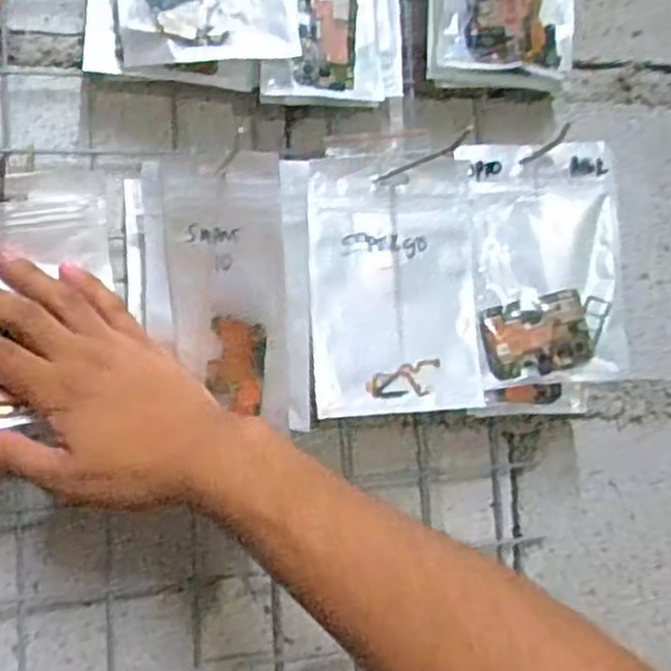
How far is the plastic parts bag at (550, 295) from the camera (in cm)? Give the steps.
Endpoints: (529, 146), (555, 413)
Physical size: about 17.5 cm
Size in pixels = sqrt((555 - 529)^2 + (413 - 146)^2) = 268 px
Focal length: about 740 px
Depth = focal length * physical size / size in pixels = 740 * 17.5 / 268 = 48.3 cm
